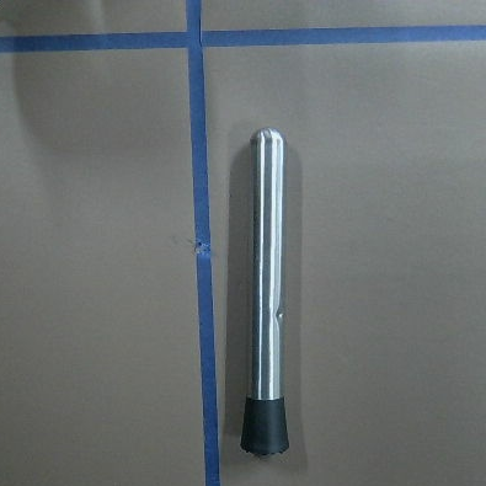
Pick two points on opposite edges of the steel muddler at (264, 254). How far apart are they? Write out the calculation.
Actual size ~ 20.8 cm
Endpoints: (264, 129), (264, 455)
Apparent size = 455 - 129 = 326 px
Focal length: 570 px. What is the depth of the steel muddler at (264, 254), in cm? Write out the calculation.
Distance = focal length * actual size / apparent size = 570 * 20.8 / 326 = 36.4 cm
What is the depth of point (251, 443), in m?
0.371
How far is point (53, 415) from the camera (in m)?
0.385
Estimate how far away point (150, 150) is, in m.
0.372
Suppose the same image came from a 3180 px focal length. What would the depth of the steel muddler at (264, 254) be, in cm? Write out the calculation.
Distance = focal length * actual size / apparent size = 3180 * 20.8 / 326 = 202.9 cm
